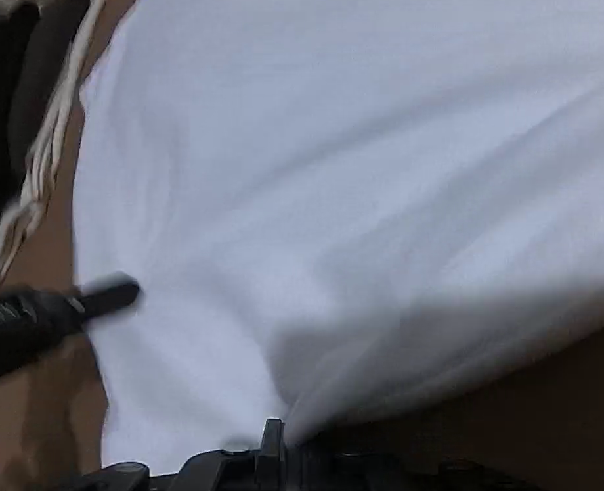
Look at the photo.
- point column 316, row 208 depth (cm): 16.2
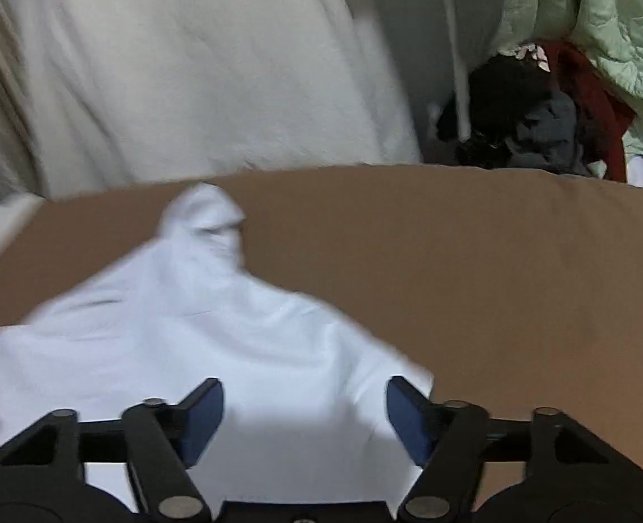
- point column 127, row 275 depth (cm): 41.2
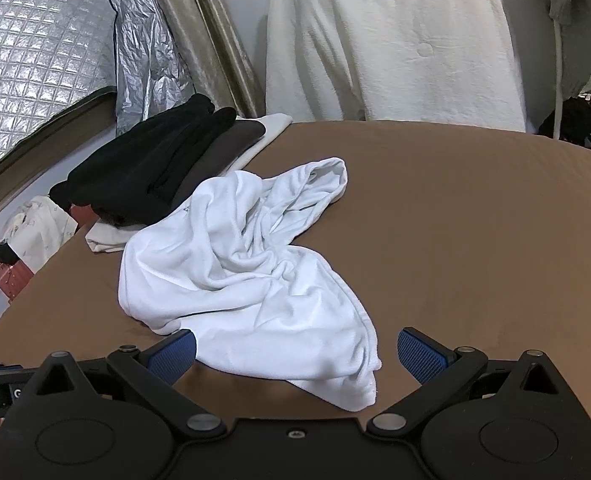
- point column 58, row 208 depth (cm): 64.8
